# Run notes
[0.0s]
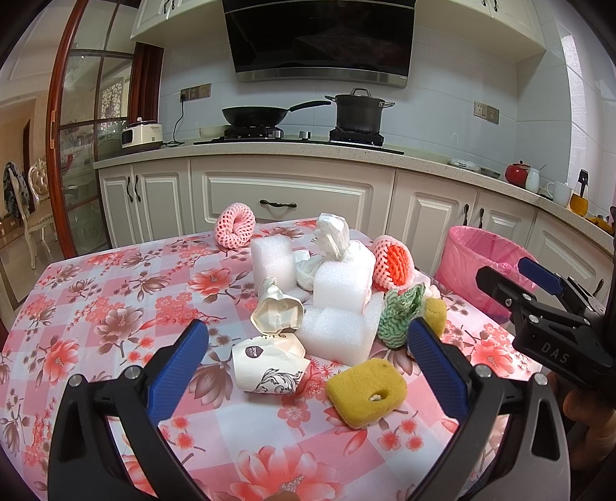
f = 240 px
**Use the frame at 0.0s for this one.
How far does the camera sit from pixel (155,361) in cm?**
I'd say 7 cm.

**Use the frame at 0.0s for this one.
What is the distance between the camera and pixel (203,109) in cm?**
122 cm or so.

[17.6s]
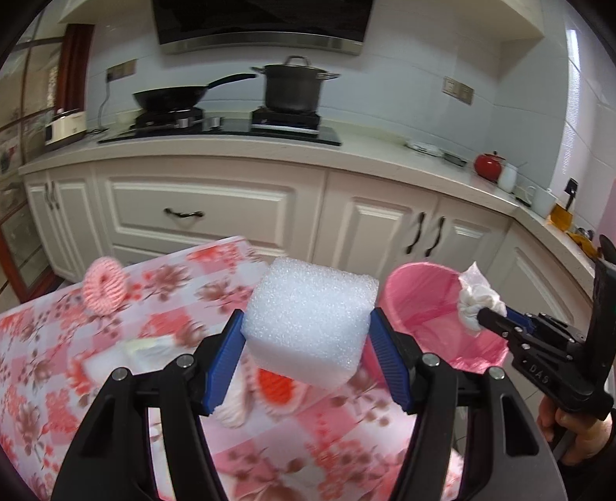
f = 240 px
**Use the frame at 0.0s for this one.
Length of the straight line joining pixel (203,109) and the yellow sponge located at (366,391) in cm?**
Roughly 161 cm.

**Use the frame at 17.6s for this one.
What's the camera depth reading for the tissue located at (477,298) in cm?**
It's 19 cm away.

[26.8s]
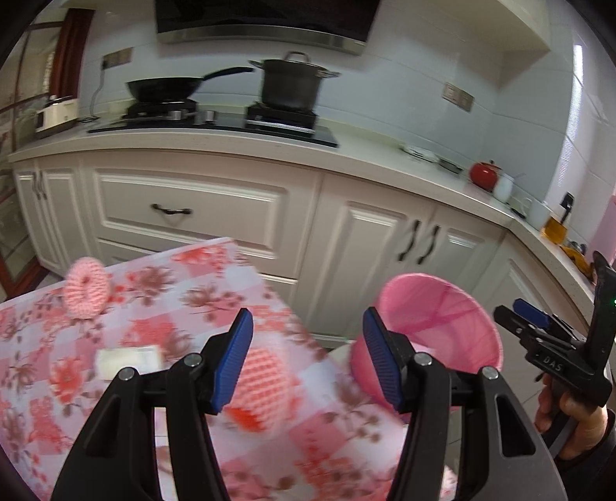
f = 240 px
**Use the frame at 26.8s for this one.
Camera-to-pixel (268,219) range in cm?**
Somewhere near 57 cm.

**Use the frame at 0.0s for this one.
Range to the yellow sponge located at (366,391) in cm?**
Close to 18 cm.

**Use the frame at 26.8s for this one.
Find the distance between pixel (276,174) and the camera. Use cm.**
I'd estimate 50 cm.

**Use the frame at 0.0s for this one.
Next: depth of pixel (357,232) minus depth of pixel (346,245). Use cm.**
27 cm behind.

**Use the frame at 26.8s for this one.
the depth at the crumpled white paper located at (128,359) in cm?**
The camera is 20 cm from the crumpled white paper located at (128,359).

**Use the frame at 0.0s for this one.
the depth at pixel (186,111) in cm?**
I'd say 124 cm.

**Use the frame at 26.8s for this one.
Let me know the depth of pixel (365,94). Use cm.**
The camera is 85 cm from pixel (365,94).

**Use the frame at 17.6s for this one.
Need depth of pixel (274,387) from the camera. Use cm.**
20 cm or so.

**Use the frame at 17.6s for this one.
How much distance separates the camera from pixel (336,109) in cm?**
92 cm or so.

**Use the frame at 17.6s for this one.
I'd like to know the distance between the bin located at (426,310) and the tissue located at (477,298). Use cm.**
It's about 28 cm.

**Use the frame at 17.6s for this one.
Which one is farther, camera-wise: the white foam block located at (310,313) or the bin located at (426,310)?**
The bin is the more distant one.

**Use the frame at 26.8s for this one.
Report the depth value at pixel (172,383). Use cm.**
I'd estimate 6 cm.

